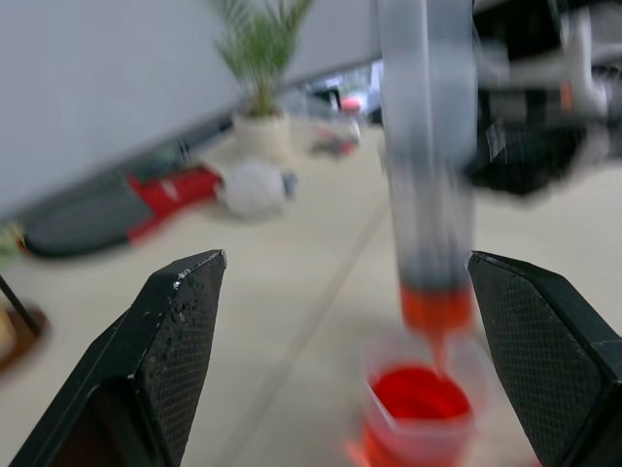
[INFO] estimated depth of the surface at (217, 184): 550 mm
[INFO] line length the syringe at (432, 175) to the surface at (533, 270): 79 mm
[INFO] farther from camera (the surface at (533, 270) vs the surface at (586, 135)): the surface at (586, 135)
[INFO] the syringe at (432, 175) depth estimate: 150 mm
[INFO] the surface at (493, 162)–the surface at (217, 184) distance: 453 mm
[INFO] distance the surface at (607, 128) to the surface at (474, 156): 71 mm
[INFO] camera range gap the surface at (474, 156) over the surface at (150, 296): 80 mm
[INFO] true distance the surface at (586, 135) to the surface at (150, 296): 186 mm
